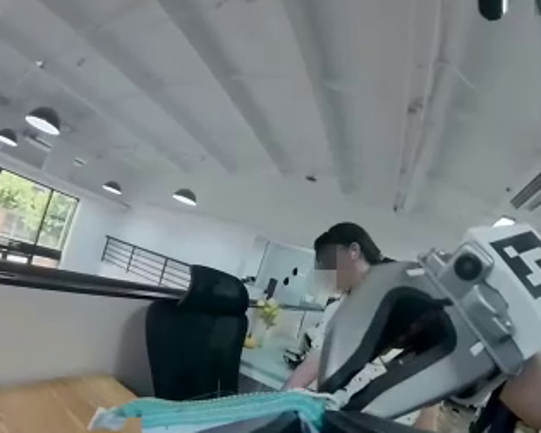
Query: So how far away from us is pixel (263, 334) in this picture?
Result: The depth is 1516 mm.
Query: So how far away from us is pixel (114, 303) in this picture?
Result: The depth is 702 mm.
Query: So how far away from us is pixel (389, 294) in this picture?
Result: The depth is 135 mm.
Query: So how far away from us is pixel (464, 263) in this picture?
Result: The depth is 140 mm.
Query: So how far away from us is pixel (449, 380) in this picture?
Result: The depth is 95 mm.
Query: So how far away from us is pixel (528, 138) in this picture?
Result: The depth is 2060 mm.
